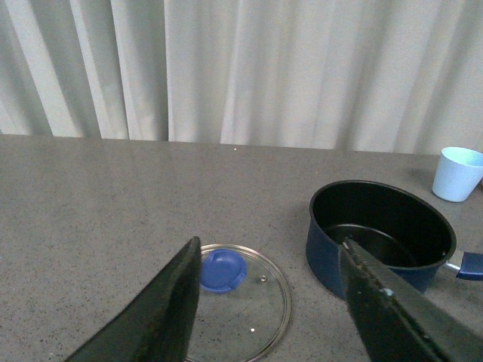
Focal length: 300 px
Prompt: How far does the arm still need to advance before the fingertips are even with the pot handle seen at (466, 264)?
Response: About 159 mm along the axis.

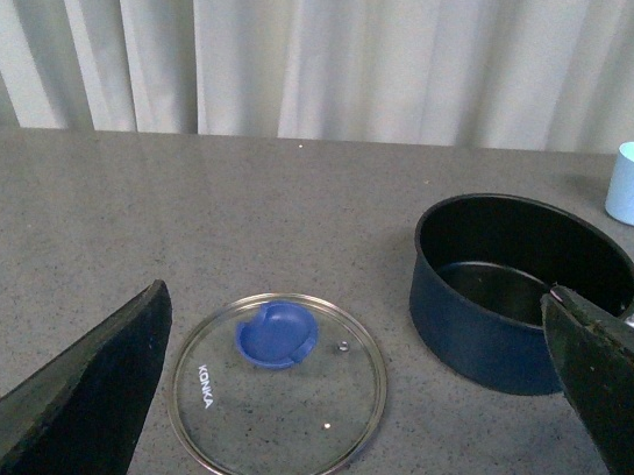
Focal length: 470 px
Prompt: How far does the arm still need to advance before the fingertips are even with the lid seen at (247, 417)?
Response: About 131 mm along the axis.

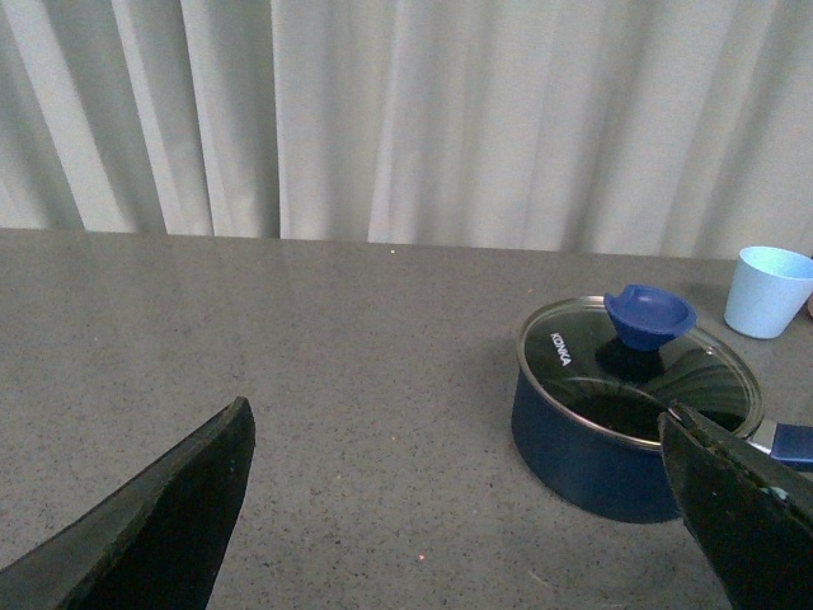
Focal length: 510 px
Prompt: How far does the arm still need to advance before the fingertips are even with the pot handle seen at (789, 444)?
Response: About 162 mm along the axis.

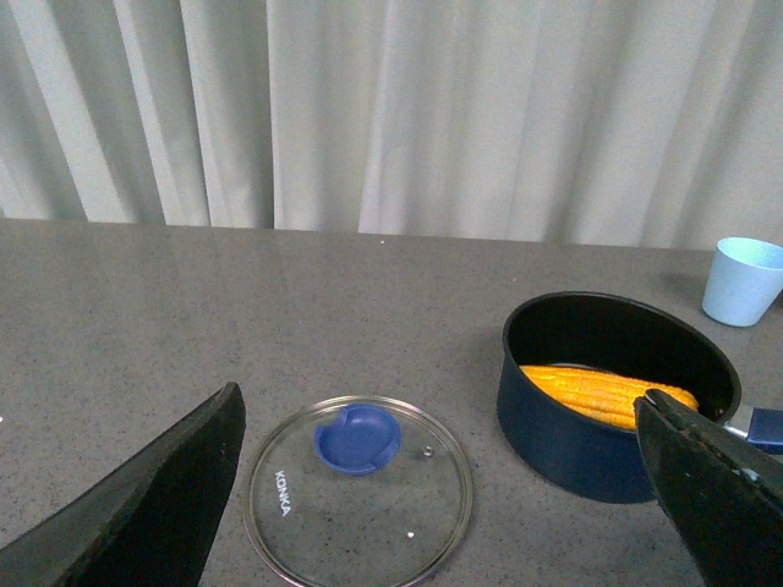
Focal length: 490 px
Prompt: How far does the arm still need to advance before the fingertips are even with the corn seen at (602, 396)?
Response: About 206 mm along the axis.

